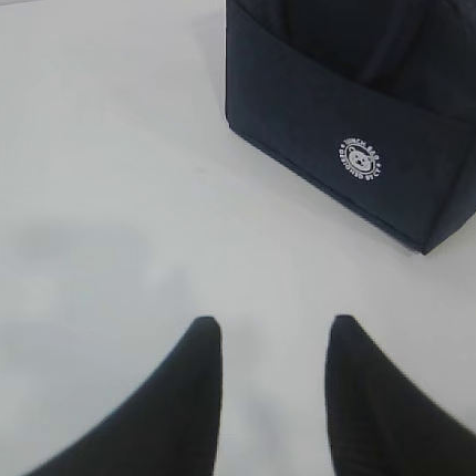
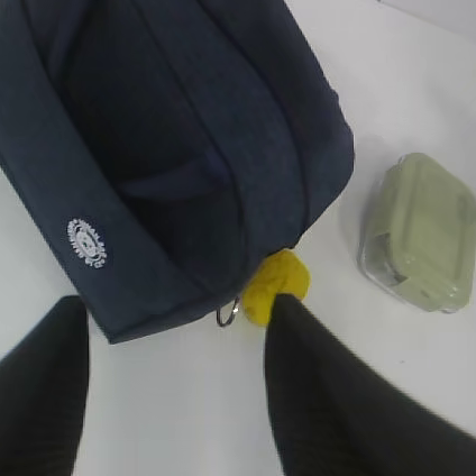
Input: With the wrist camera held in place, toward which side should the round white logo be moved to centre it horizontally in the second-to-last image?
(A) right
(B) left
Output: B
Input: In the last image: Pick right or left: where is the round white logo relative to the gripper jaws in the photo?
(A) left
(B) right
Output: A
